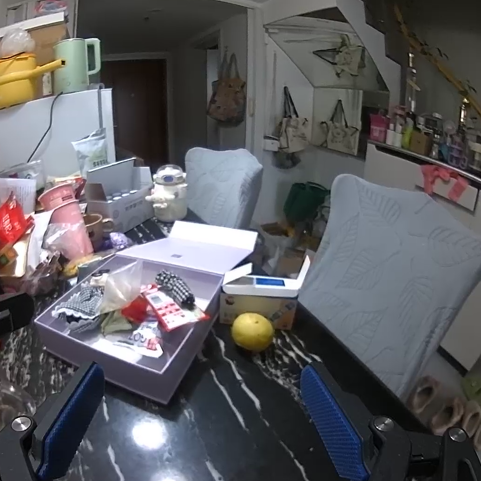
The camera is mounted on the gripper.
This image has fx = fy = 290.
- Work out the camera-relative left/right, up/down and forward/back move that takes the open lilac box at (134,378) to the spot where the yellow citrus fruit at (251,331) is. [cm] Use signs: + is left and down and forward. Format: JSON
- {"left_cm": -14.6, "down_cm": -4.9, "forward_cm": 5.4}
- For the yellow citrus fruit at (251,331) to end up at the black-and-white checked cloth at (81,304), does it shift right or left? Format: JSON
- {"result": "left"}
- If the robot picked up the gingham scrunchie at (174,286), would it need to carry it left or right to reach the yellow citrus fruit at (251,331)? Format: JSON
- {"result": "right"}
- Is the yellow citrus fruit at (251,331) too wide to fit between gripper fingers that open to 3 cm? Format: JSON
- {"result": true}
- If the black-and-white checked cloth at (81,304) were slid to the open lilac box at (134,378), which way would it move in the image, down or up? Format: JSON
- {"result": "down"}
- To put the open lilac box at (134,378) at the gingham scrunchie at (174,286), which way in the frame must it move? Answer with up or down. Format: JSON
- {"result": "up"}
